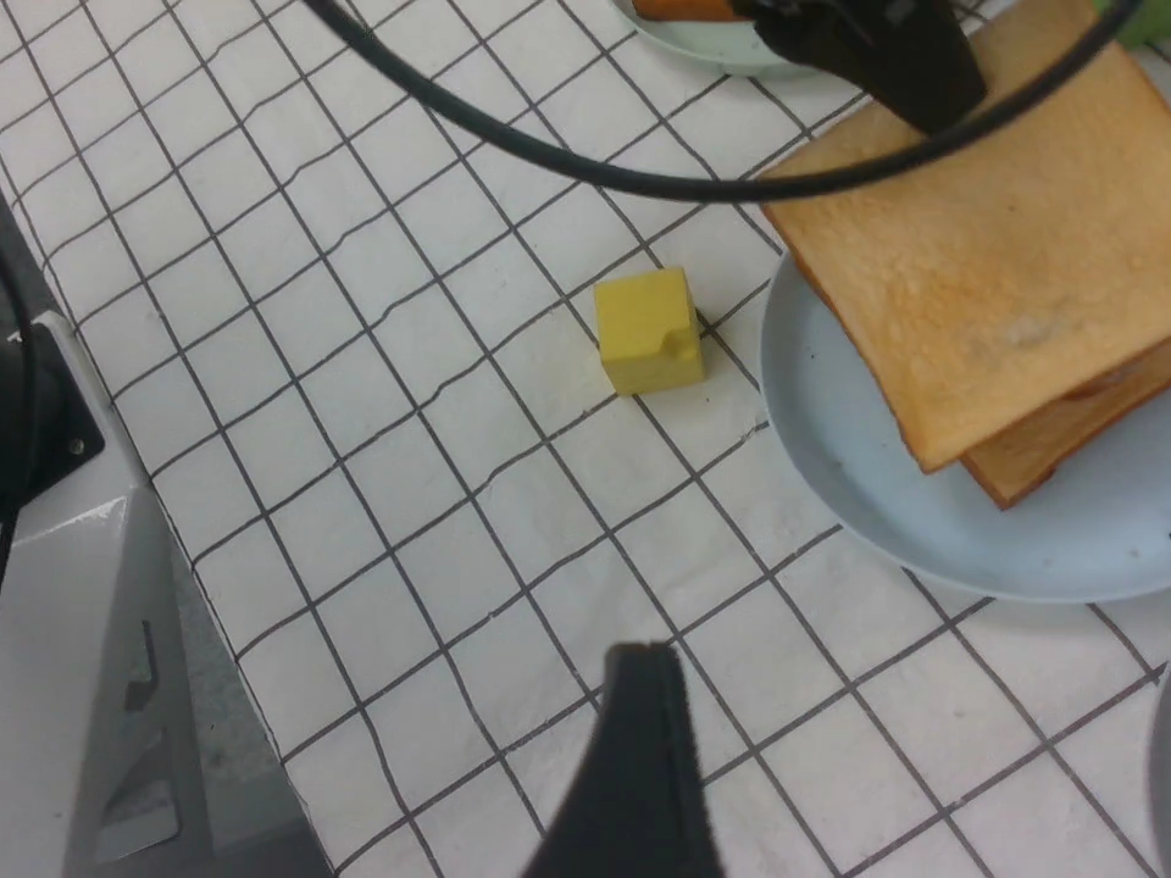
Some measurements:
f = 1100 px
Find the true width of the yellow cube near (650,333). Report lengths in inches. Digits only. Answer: 1.4
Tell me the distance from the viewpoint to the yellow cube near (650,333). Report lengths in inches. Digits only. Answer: 16.4
